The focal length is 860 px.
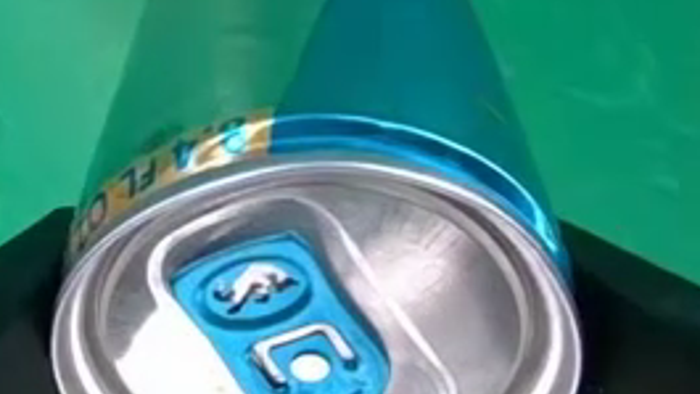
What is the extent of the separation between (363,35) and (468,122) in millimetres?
14

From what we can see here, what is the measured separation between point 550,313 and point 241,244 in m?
0.030

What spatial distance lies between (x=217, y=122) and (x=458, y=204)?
0.023m

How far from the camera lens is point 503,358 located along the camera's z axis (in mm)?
89

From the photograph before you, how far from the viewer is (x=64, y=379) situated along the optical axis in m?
0.085

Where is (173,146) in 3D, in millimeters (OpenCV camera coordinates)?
(-17, -5, 78)

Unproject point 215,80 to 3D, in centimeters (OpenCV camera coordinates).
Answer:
(-1.3, -1.1, 8.3)

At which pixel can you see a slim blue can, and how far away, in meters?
[307, 17], 0.090 meters

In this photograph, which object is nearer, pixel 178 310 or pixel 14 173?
pixel 178 310

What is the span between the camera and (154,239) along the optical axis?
77mm

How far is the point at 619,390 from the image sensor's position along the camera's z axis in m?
0.088

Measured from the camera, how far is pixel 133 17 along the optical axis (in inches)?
8.44

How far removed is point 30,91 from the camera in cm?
22.2

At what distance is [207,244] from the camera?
78mm

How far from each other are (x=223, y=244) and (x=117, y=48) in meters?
0.156

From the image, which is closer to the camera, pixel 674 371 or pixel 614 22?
pixel 674 371

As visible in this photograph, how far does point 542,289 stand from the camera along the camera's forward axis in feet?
0.277
